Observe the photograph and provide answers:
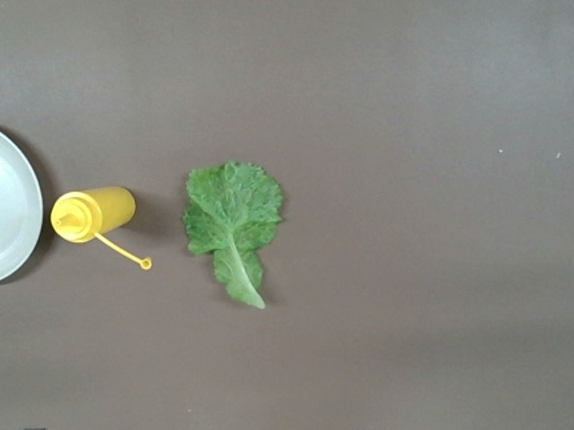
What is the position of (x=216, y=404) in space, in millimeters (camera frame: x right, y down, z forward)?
(-90, 243, 638)

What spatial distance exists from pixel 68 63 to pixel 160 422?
1.493 feet

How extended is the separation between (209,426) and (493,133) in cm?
49.4

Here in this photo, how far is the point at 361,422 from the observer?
0.650 metres

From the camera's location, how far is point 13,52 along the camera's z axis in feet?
1.890

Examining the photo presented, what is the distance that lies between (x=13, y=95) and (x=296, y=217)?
358 millimetres

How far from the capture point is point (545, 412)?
0.659 meters

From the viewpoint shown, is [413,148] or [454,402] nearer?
[413,148]

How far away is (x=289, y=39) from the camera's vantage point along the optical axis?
590 mm

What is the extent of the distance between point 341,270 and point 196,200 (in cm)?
19.2

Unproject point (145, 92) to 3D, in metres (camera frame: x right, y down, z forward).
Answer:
(-0.162, -0.139, 0.589)

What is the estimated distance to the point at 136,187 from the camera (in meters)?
0.602

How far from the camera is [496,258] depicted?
63.1 cm

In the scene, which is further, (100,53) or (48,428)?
(48,428)

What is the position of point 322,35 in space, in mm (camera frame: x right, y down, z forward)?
(38, -197, 591)

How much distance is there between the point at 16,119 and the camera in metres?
0.585

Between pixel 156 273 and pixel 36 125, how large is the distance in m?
0.223

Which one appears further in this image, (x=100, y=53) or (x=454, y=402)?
(x=454, y=402)

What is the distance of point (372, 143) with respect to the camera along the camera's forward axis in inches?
23.95

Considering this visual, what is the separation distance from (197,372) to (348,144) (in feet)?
1.094

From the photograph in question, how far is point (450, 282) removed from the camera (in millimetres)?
632
